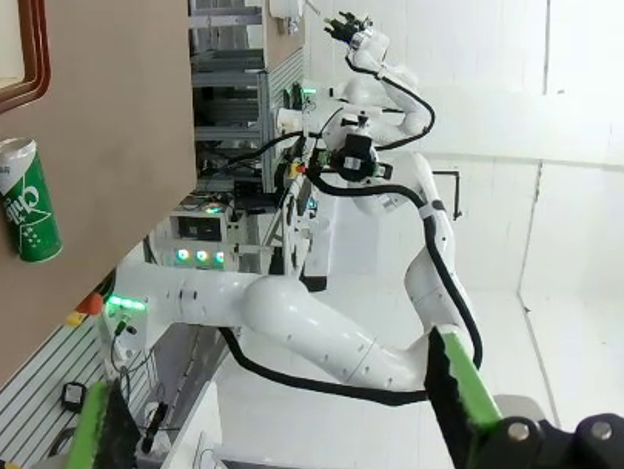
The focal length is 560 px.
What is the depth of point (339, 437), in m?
3.50
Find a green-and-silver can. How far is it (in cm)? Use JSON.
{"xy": [16, 162], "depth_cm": 53.7}
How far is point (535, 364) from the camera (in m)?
3.83
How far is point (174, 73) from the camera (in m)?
1.02
